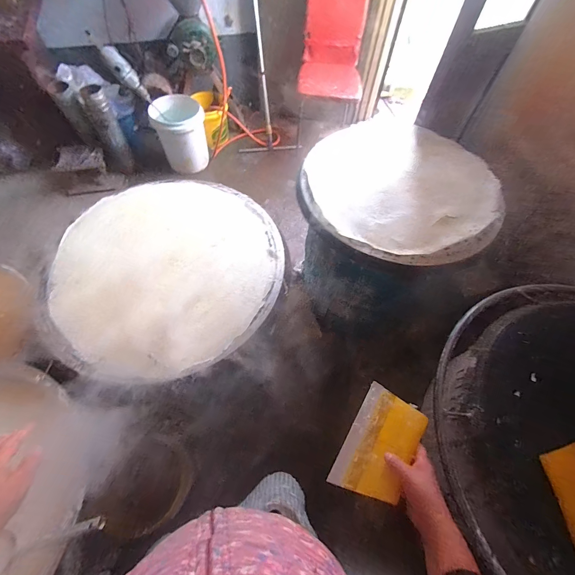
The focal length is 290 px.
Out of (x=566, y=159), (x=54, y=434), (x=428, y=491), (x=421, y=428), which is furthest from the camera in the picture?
(x=566, y=159)

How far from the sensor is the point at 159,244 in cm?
79.3

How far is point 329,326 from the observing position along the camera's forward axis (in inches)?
53.94

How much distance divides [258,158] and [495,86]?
1457 mm

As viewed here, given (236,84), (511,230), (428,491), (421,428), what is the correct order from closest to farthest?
(428,491)
(421,428)
(511,230)
(236,84)

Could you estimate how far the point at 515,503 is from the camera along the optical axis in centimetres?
53.8

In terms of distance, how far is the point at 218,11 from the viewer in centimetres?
195.9

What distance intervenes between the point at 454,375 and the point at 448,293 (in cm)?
65.5

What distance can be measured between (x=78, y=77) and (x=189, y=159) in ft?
2.624

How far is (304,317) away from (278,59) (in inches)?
80.74

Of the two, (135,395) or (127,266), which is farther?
(127,266)

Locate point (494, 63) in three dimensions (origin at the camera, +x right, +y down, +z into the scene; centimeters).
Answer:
(80.1, -86.7, 113.3)

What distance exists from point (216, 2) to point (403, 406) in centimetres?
258.4

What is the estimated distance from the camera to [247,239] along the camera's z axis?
0.822 metres

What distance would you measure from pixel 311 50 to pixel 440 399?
7.456 feet

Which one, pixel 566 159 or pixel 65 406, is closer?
pixel 65 406

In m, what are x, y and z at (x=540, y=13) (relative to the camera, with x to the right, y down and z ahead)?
(0.850, -0.920, 0.985)

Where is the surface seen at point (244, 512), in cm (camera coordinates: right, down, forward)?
(-5.7, 30.1, 39.1)

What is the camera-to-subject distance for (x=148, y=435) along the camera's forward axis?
2.449ft

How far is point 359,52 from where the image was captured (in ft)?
6.483

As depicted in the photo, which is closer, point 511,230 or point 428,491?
point 428,491

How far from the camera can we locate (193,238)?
801 millimetres

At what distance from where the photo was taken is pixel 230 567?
0.896 feet
